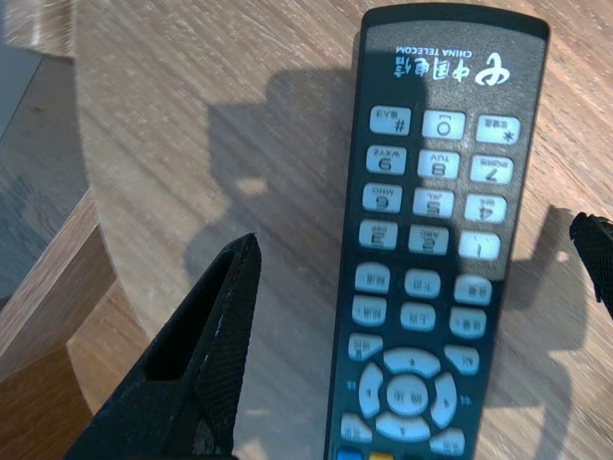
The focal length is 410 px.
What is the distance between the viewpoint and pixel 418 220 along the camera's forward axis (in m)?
0.11

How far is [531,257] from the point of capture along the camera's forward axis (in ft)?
0.42

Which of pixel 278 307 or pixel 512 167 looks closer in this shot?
pixel 512 167

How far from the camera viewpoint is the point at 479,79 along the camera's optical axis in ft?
0.33

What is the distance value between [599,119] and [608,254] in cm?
6.2

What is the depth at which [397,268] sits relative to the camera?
0.12 metres

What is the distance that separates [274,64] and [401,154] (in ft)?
0.19

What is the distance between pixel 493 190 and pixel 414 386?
0.06 meters

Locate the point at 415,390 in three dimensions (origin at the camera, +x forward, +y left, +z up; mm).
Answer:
(119, -32, -48)

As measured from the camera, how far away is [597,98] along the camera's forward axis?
0.12 meters

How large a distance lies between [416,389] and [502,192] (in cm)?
6.2

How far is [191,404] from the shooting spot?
0.07 m

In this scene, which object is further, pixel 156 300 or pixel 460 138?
pixel 156 300

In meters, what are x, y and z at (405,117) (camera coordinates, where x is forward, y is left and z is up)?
(0.108, -0.026, 0.030)

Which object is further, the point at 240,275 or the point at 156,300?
the point at 156,300

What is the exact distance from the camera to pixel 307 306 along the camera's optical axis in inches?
5.80

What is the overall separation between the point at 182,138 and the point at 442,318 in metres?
0.11

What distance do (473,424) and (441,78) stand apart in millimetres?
99

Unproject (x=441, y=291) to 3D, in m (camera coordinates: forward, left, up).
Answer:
(0.114, -0.038, -0.017)

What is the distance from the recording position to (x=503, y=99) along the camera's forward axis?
0.333 feet

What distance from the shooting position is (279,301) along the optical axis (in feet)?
0.49
